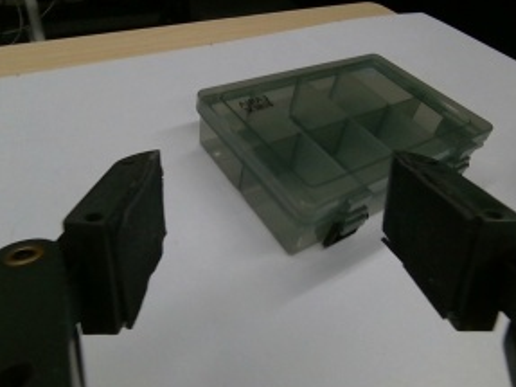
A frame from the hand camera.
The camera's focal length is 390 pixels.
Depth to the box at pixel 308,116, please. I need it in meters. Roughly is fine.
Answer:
0.33 m, roughly.
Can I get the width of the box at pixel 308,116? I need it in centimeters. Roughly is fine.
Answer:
About 21 cm.
